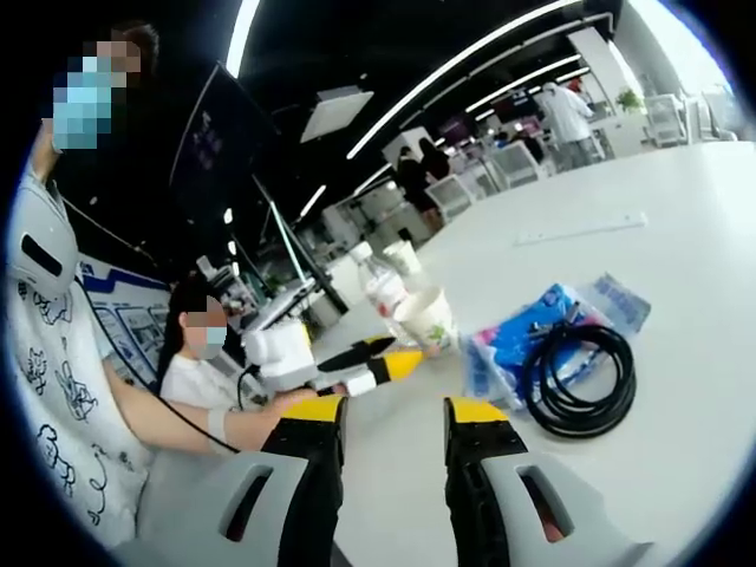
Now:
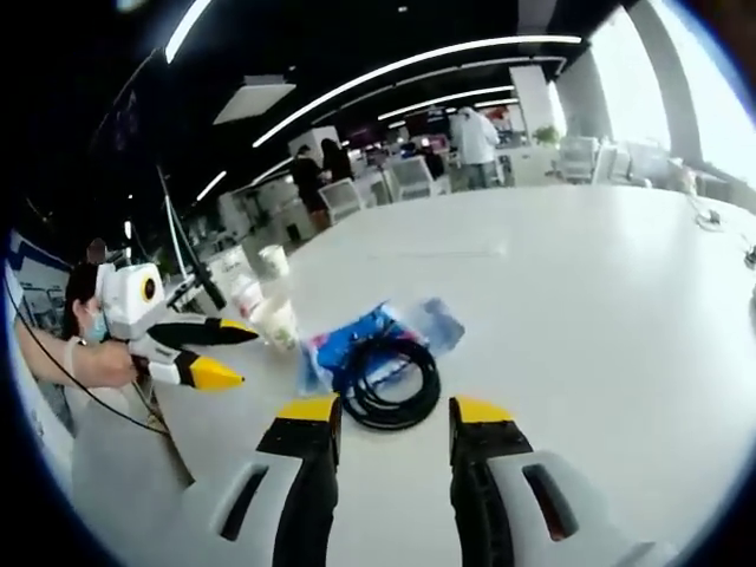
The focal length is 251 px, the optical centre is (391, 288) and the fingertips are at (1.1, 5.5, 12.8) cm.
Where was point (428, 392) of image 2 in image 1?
[627, 387]
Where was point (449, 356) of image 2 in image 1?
[636, 340]
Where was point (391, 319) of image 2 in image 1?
[575, 302]
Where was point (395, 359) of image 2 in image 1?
[582, 350]
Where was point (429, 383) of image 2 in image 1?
[628, 375]
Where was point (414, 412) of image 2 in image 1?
[615, 412]
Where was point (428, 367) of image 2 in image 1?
[623, 356]
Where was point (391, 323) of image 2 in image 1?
[576, 306]
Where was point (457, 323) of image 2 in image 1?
[641, 300]
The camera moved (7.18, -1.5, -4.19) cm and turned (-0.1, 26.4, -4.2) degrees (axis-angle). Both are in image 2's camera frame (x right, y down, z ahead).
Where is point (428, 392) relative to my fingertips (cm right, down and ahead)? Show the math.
Same point in image 1: (627, 387)
Lens distortion: too large to triangulate
Depth ≈ 22.8 cm
Right of the camera ≈ 3.5 cm
Down from the camera ≈ 10.2 cm
From the fingertips = (right, down, depth) - fingertips = (3.5, 10.2, 22.8) - (1.1, 5.5, 12.8) = (2.4, 4.7, 10.0) cm
If I closed now, would that point be between the fingertips? no
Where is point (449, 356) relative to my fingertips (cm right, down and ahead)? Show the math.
Same point in image 1: (636, 340)
Lens distortion: too large to triangulate
Depth ≈ 28.1 cm
Right of the camera ≈ 6.7 cm
Down from the camera ≈ 7.9 cm
From the fingertips = (right, down, depth) - fingertips = (6.7, 7.9, 28.1) - (1.1, 5.5, 12.8) = (5.6, 2.4, 15.3) cm
If I closed now, would that point be between the fingertips? no
